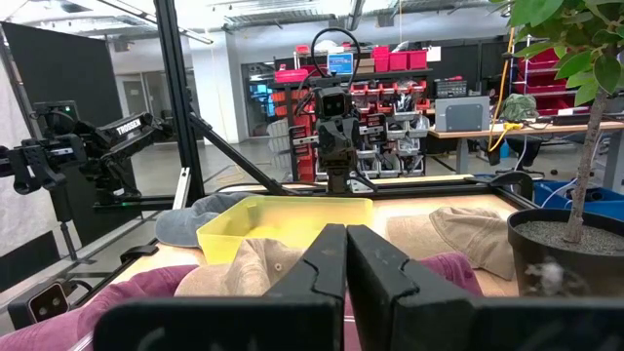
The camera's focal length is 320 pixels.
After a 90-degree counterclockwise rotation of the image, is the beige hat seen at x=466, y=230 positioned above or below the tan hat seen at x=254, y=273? Above
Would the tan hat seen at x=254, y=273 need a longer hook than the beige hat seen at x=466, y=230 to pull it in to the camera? No
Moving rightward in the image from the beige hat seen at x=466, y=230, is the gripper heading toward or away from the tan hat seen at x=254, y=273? Away from
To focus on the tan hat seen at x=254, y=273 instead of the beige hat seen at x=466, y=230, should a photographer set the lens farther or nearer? Nearer
